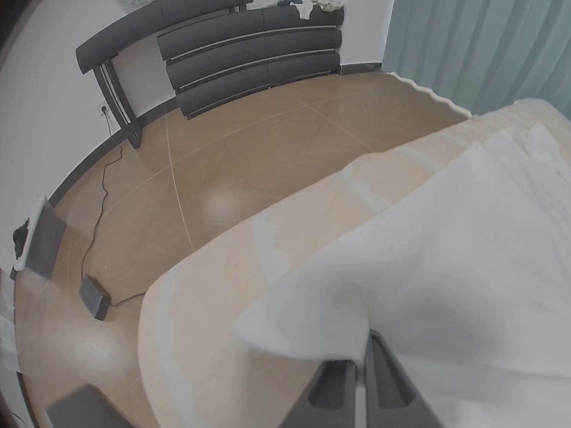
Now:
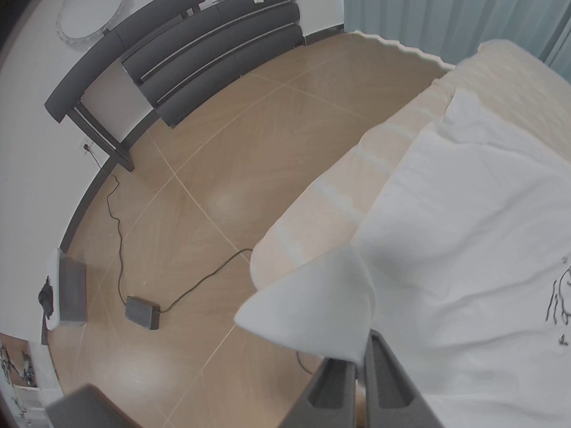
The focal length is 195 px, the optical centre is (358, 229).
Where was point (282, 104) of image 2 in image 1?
[299, 124]
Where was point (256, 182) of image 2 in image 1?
[244, 197]
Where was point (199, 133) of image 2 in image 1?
[209, 131]
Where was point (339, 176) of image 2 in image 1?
[290, 210]
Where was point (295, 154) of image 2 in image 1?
[295, 177]
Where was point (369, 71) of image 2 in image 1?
[397, 111]
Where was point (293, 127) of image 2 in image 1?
[302, 149]
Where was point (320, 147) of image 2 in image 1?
[324, 176]
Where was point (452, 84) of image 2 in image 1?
[493, 122]
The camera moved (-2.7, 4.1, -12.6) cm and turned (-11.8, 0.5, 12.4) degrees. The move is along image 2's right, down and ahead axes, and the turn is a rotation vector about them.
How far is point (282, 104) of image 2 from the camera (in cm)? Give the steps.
Same point in image 1: (299, 124)
Lens distortion: too large to triangulate
Depth by eye ≈ 89.7 cm
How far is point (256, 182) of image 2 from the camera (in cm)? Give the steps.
Same point in image 1: (244, 197)
Lens distortion: too large to triangulate
Depth by eye ≈ 72.7 cm
